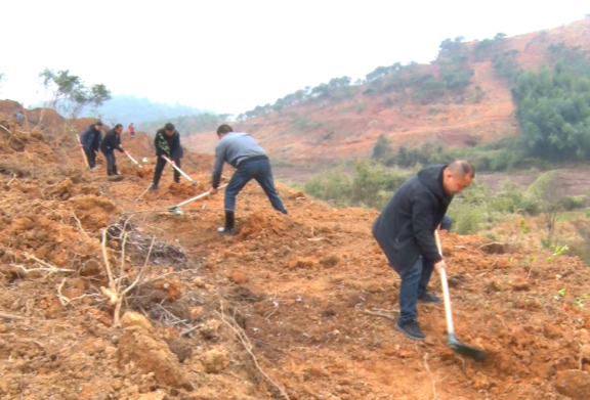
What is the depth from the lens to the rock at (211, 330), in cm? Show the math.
Opposite edges: (210, 319), (210, 340)
Real span across the view: about 11.8 cm
Span in the image = 340 - 319 = 21 px
Focal length: about 540 px
Distance = focal length * real span / span in the image = 540 * 11.8 / 21 = 303.4 cm
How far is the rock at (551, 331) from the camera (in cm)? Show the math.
Opposite edges: (543, 330), (561, 330)
Real span across the view: about 12.3 cm
Span in the image = 561 - 543 = 18 px
Distance = focal length * real span / span in the image = 540 * 12.3 / 18 = 369.0 cm
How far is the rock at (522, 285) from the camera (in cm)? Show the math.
Opposite edges: (511, 285), (530, 284)
Real span across the view: about 15.3 cm
Span in the image = sqrt((530 - 511)^2 + (285 - 284)^2) = 19 px
Distance = focal length * real span / span in the image = 540 * 15.3 / 19 = 434.8 cm
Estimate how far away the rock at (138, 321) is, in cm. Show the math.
Opposite edges: (120, 321), (151, 324)
Real span across the view: about 15.6 cm
Span in the image = sqrt((151 - 120)^2 + (324 - 321)^2) = 31 px
Distance = focal length * real span / span in the image = 540 * 15.6 / 31 = 271.7 cm
